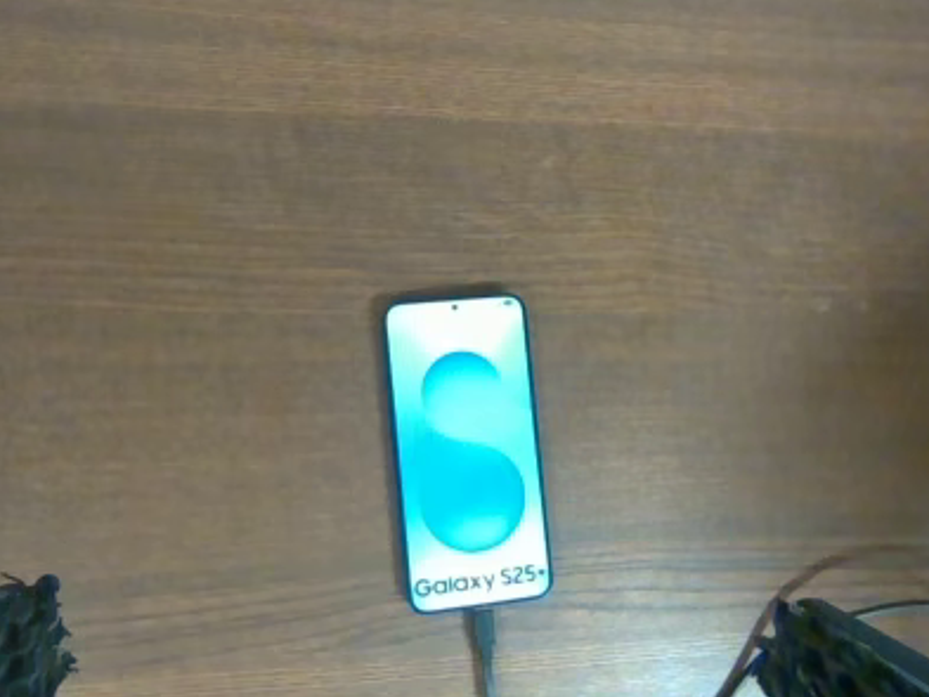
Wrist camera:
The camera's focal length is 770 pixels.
The smartphone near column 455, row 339, left of the hand or right of it?
right
how far do the fingers have to go forward to get to the smartphone
[inches] Just the number.
11
